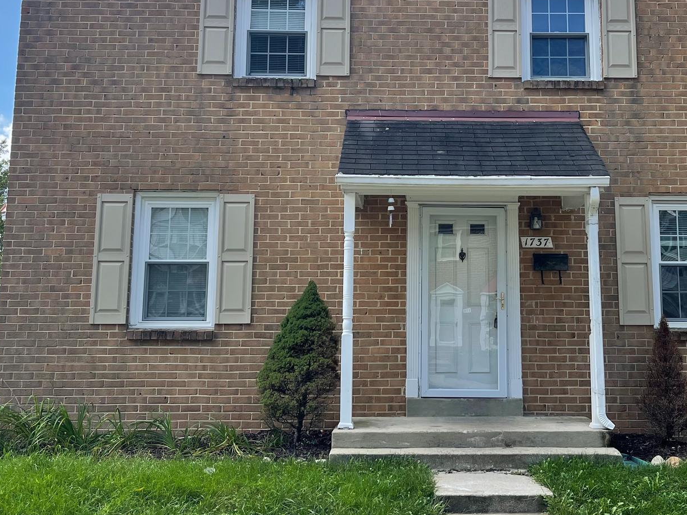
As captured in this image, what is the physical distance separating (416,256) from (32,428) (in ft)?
13.8

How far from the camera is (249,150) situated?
31.2 ft

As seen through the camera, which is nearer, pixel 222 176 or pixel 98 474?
pixel 98 474

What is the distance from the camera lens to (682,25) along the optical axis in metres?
9.40

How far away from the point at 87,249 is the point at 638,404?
621 cm

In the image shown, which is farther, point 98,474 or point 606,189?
point 606,189

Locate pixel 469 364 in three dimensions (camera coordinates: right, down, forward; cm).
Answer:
(137, 116, 918)

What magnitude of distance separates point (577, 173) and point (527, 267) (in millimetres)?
1455

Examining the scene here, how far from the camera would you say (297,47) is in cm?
981

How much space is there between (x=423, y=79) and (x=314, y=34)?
1.38m

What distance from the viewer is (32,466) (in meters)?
7.29

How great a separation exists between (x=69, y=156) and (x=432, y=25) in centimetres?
436

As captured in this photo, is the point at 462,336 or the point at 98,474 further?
the point at 462,336

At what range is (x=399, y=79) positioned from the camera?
9545 millimetres

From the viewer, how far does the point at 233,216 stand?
9.42 meters

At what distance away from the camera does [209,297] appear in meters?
9.43

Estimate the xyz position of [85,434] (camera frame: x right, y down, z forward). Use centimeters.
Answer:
(-259, 178, 898)

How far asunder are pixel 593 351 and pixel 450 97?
326cm

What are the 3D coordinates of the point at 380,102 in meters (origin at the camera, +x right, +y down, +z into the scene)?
(0.42, -1.77, 9.52)

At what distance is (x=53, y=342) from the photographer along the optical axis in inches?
373

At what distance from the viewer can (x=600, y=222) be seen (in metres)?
9.18
